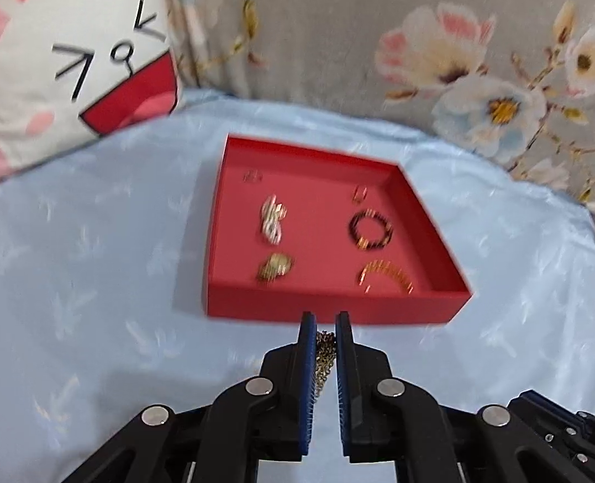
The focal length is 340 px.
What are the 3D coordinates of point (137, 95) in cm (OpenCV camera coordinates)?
(-23.4, -20.7, 41.8)

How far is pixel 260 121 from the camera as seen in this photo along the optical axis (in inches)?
20.29

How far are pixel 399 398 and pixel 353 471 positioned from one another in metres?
0.19

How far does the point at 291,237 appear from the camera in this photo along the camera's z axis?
36.9 cm

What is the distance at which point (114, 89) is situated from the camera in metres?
0.38

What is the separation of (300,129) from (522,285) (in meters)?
0.41

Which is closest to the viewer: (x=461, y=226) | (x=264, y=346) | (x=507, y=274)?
(x=264, y=346)

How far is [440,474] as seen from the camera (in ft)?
0.14

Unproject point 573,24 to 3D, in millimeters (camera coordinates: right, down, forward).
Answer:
(450, -364, 333)

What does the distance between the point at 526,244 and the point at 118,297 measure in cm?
56.0

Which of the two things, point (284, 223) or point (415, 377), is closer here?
point (415, 377)

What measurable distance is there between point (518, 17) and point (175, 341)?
24.97 inches

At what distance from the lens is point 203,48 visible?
521mm

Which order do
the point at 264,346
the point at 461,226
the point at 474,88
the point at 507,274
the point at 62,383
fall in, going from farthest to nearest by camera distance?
the point at 474,88 > the point at 461,226 > the point at 507,274 > the point at 264,346 > the point at 62,383

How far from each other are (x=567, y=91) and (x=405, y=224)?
43.6cm

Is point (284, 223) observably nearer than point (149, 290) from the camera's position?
No

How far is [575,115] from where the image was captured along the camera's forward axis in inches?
18.22

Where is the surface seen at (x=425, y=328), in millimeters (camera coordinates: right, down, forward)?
(126, 88, 315)

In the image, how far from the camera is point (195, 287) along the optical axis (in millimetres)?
290

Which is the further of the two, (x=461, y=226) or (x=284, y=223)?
(x=461, y=226)

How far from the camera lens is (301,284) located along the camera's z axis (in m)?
0.32

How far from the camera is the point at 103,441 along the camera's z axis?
0.17 m

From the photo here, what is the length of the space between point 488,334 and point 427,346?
91 millimetres
